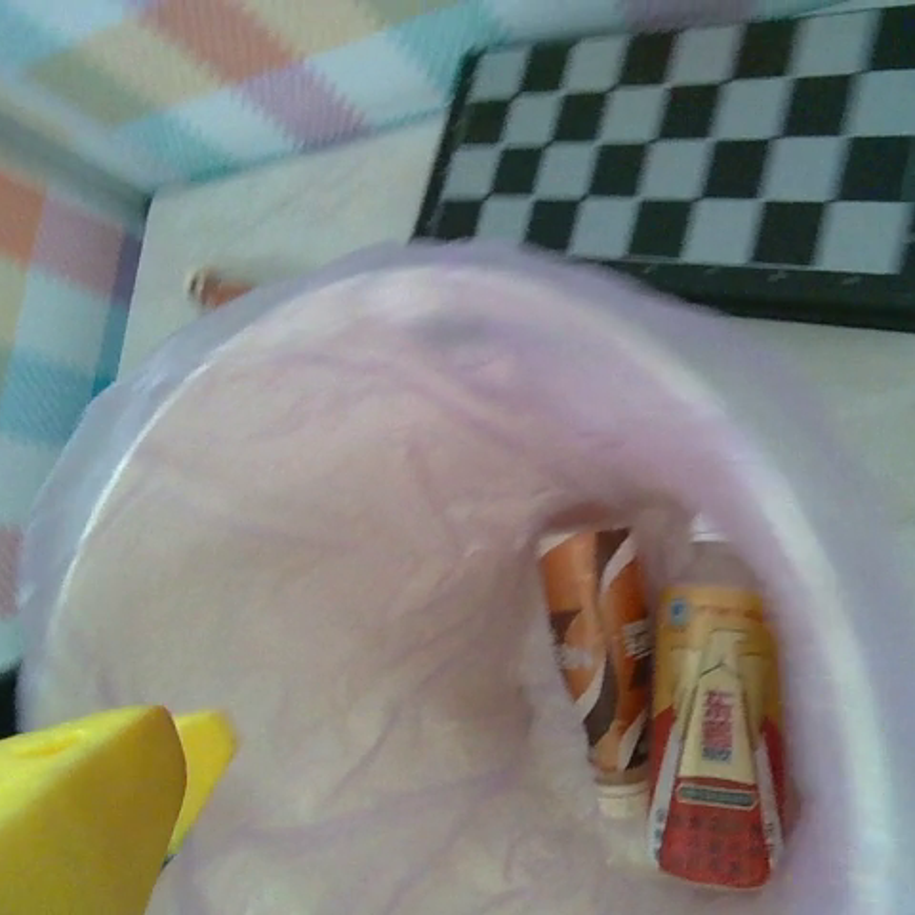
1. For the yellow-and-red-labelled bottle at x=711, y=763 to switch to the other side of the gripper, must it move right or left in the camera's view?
left
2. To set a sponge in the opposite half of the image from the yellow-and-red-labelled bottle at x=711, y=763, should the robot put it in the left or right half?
left
